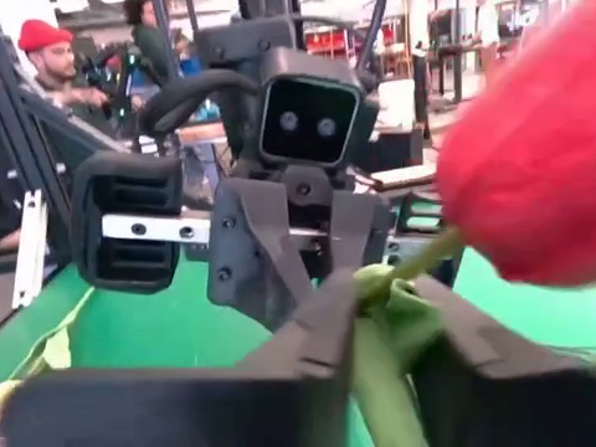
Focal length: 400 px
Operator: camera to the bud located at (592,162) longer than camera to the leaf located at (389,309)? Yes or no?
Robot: no
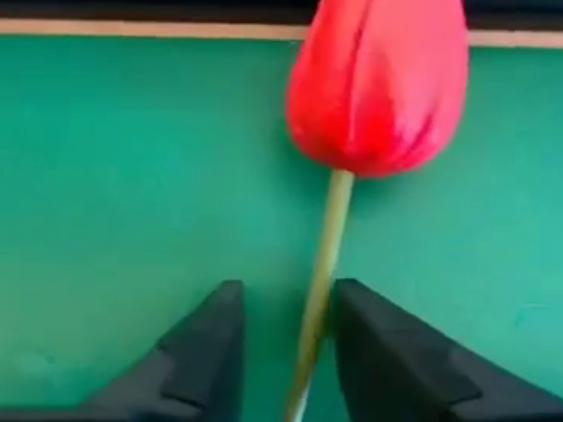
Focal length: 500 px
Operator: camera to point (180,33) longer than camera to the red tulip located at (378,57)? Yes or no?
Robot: yes
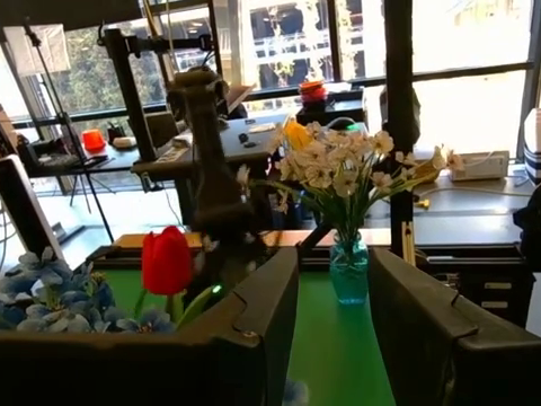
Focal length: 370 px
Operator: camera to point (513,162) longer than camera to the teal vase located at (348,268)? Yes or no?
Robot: yes
